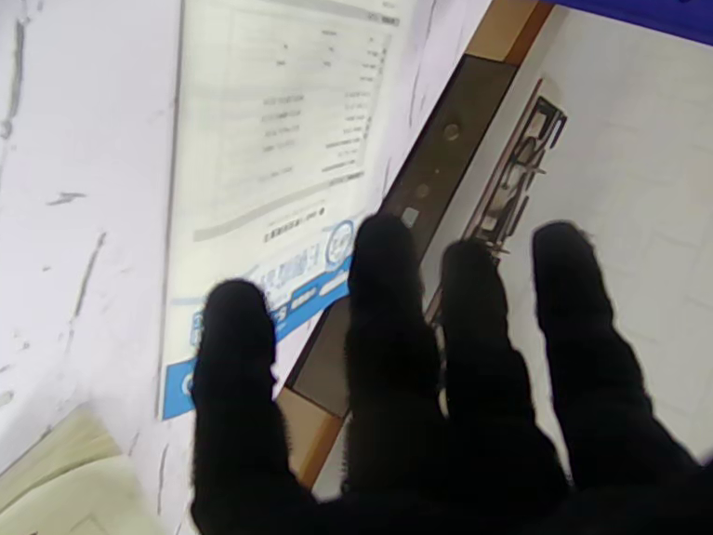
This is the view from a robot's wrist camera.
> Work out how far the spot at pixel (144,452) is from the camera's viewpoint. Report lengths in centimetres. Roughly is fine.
~34 cm
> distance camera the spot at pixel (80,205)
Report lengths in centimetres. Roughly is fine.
~22 cm
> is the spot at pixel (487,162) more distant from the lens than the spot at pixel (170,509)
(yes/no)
yes
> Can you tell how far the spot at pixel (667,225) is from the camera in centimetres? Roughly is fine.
~52 cm
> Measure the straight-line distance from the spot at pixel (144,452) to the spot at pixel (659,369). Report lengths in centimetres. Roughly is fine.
~50 cm
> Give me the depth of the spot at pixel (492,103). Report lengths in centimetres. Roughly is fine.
~58 cm
